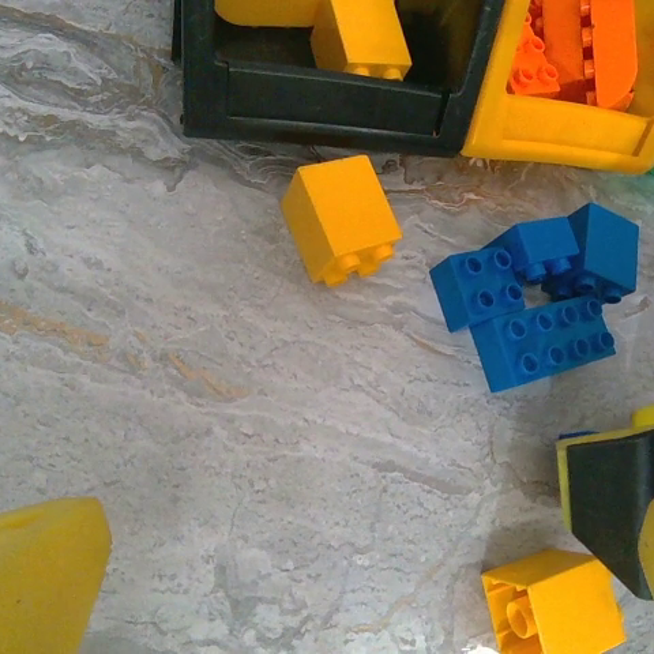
### Please say whether the yellow cube at [552, 602] lies to the right of the robot's hand. Write 1 for yes and 0 for no.
1

### Is the yellow-orange bin at [518, 128] inside 15 inches of the manipulator's finger tips? Write 1 for yes and 0 for no.
1

### How far must the fingertips go to be at the blue brick at [527, 346]? A rough figure will do.
6 inches.

### Distance of the yellow brick at [342, 225] from the gripper fingertips? A rough figure will do.
5 inches.

